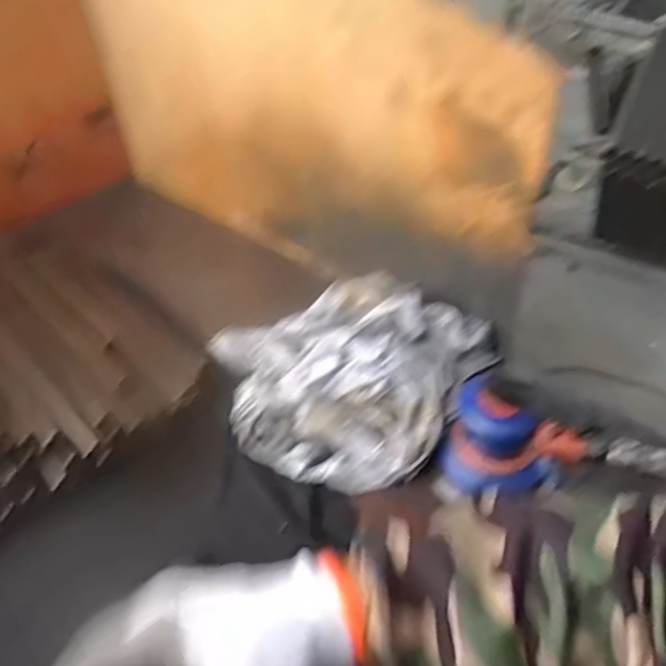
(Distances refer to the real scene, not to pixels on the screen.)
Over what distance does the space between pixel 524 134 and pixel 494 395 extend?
21.2 centimetres

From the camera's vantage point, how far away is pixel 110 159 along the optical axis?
0.987 metres

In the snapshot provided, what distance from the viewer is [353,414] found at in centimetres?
55.2

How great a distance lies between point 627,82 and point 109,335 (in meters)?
1.321

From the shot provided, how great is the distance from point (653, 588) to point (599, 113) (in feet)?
5.538

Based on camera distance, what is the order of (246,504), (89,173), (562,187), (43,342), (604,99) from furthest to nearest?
1. (562,187)
2. (604,99)
3. (89,173)
4. (43,342)
5. (246,504)

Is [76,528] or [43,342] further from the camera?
[43,342]

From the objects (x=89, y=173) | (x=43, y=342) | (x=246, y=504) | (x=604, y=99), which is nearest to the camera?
(x=246, y=504)

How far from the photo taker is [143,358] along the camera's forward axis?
64.5cm

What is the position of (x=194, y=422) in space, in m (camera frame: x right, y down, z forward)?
(-0.133, 0.085, 0.588)

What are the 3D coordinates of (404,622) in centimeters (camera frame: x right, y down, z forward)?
(3.7, 15.3, 32.4)

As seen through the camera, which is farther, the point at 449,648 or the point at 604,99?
the point at 604,99

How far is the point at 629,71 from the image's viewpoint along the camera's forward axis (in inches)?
55.22

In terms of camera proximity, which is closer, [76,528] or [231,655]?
[231,655]

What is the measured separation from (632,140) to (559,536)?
139.5 cm

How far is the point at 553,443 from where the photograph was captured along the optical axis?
0.490m

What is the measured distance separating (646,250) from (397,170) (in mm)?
1042

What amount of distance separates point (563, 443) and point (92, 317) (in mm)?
513

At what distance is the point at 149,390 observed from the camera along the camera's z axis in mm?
606

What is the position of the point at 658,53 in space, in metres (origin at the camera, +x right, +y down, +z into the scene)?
(0.676, -0.580, 1.276)

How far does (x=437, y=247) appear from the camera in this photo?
64.0 centimetres

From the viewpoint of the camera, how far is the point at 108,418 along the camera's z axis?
1.873 feet

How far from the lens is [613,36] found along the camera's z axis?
1.404m
